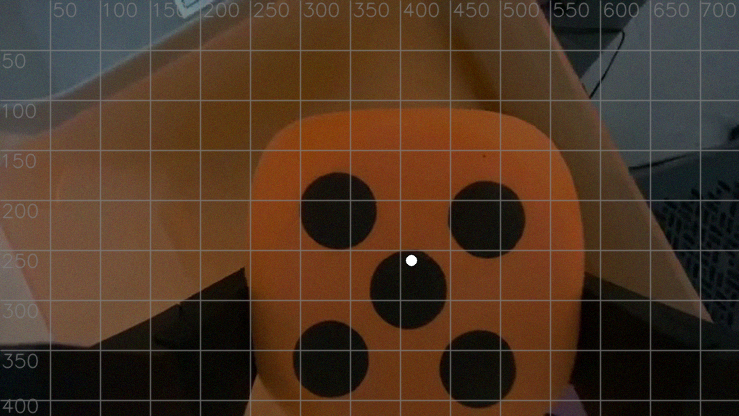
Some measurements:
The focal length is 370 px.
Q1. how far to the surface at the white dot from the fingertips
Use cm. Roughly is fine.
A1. 3 centimeters

